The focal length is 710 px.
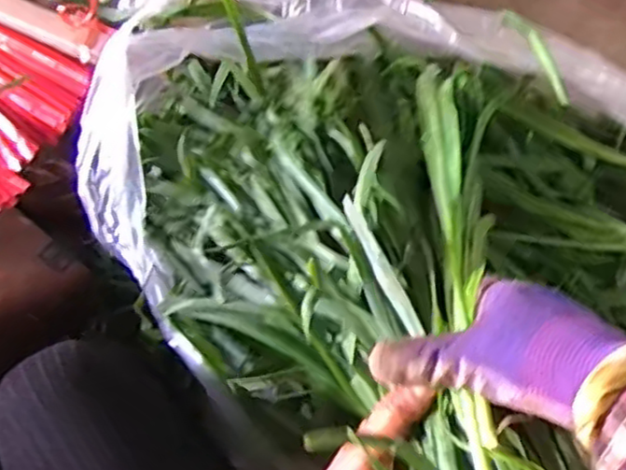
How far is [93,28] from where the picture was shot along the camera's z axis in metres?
0.699

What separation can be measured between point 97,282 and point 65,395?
1.131 ft

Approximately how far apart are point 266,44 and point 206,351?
25.7cm

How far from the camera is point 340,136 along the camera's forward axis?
1.617 feet

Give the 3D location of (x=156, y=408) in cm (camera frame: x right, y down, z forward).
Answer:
(-12.7, 14.2, 58.2)

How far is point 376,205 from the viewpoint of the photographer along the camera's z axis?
43.9 cm

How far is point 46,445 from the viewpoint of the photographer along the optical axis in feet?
1.761

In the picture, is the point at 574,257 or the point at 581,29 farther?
the point at 581,29

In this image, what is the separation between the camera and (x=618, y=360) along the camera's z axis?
0.905ft

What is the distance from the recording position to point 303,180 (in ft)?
1.533

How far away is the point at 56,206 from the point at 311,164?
2.336 feet

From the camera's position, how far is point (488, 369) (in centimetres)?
31.5

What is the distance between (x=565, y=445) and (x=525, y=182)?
0.941 ft

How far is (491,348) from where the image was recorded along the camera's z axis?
31.8cm

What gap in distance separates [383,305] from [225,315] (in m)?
0.108

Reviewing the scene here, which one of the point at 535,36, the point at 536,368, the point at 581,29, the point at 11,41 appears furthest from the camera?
the point at 581,29

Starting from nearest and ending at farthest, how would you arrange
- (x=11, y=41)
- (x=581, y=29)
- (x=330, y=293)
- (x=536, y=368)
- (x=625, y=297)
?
(x=536, y=368), (x=330, y=293), (x=625, y=297), (x=11, y=41), (x=581, y=29)

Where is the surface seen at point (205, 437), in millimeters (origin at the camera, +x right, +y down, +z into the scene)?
(-94, 179, 627)

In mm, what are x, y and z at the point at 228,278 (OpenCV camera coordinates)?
(-60, 32, 514)

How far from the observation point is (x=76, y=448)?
55.5 cm

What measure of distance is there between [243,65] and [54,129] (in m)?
0.210

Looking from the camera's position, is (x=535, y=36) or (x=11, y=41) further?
(x=11, y=41)

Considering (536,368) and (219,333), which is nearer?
(536,368)
